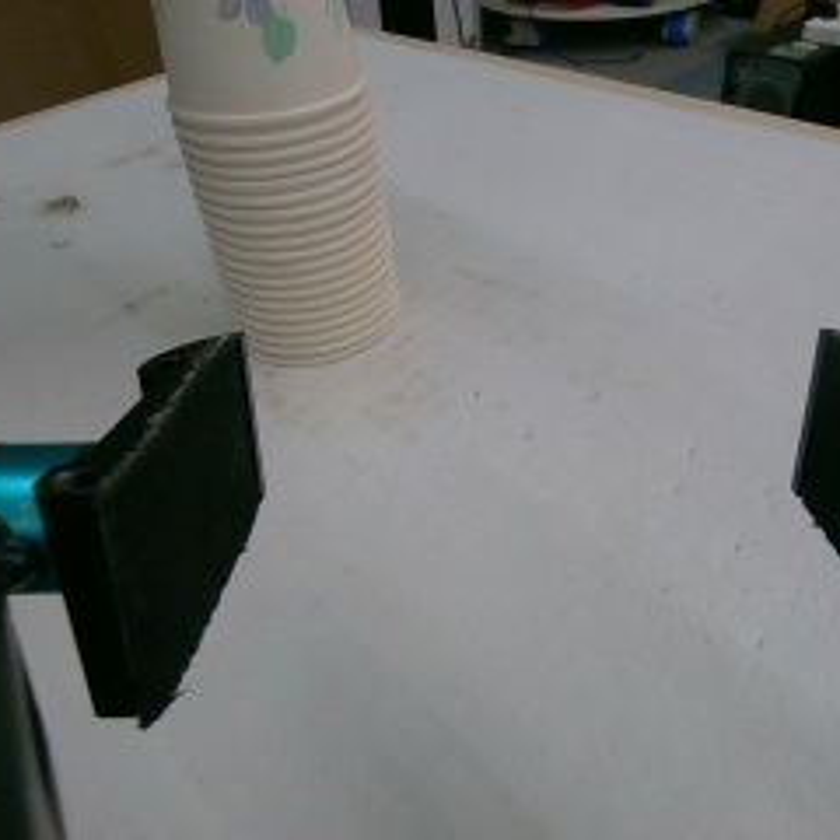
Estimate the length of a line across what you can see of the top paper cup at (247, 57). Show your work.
Real span ≈ 6.1 cm
Edge pixels: (166, 57), (355, 57)
Apparent span = 355 - 166 = 189 px
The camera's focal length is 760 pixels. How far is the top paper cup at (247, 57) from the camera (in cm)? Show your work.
Distance from the camera = focal length · real span / apparent span = 760 · 6.1 / 189 = 24.5 cm
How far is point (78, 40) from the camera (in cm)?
173.4
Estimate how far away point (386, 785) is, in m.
0.182
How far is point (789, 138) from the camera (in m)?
0.453
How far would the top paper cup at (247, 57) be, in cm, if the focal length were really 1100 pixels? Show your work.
Distance from the camera = focal length · real span / apparent span = 1100 · 6.1 / 189 = 35.5 cm
